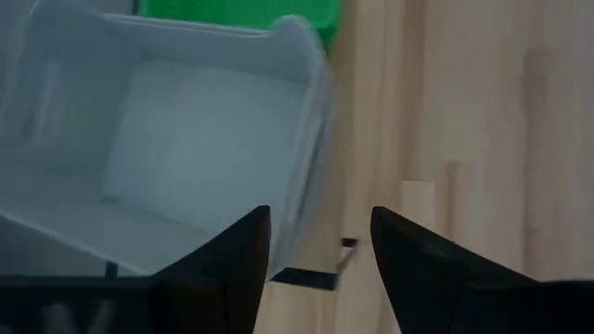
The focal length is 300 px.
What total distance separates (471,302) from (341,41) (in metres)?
0.402

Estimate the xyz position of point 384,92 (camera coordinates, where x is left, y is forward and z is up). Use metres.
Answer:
(-0.110, 0.386, 0.100)

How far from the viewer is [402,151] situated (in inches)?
14.79

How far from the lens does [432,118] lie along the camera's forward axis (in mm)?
370

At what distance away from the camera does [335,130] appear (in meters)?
0.398

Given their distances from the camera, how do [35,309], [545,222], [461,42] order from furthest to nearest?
1. [461,42]
2. [545,222]
3. [35,309]

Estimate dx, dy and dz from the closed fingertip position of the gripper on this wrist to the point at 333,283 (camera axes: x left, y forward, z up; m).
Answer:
(-0.034, 0.276, -0.127)

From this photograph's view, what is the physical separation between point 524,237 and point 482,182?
7.6 centimetres

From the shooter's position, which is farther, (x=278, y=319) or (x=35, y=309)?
(x=278, y=319)

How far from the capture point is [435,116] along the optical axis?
0.369 meters

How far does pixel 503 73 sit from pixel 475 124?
2.68 inches

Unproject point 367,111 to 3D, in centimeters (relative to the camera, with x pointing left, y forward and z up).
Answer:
(-8.8, 39.0, 7.5)

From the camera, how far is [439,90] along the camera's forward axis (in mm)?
370

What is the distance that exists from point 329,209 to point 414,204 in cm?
10.5

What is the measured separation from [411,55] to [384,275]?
35.7cm

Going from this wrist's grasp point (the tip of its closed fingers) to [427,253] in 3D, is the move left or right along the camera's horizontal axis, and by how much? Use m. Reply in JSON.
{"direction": "right", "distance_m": 0.020}

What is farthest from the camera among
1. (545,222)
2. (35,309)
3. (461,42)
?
(461,42)

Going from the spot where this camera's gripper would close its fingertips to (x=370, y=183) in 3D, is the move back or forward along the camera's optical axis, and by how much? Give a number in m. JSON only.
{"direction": "forward", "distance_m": 0.273}

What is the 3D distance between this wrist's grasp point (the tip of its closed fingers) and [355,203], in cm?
28.4

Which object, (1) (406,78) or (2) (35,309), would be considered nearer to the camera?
(2) (35,309)

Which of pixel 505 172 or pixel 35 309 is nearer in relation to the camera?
pixel 35 309

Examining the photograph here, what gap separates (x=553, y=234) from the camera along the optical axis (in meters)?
0.330

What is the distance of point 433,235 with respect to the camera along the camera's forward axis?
0.271ft

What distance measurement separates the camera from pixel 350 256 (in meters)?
0.383

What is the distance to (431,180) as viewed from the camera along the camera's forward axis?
1.198 ft

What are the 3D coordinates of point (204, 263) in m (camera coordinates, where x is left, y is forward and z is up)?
(0.020, 0.063, -0.020)

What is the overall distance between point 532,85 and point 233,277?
16.49 inches
